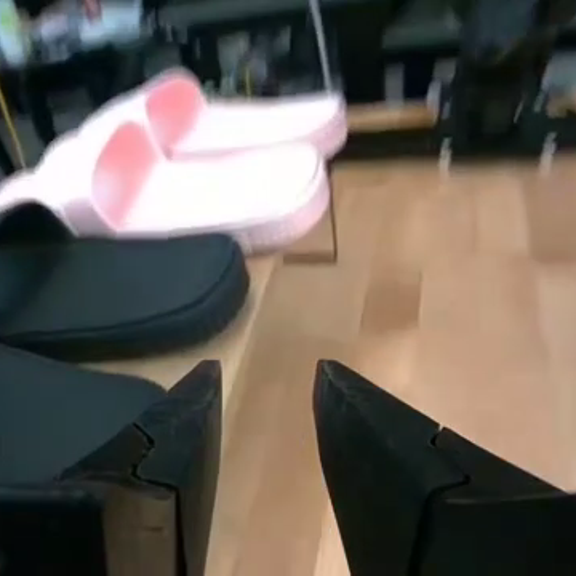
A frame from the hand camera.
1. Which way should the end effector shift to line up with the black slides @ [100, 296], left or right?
left
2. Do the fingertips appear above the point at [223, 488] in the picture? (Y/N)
Y
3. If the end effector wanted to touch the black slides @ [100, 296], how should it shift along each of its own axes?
left by 2.9 inches, down by 1.4 inches and forward by 5.9 inches
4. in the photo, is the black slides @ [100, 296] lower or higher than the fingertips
higher
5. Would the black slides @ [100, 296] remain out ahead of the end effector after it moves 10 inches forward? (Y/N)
N
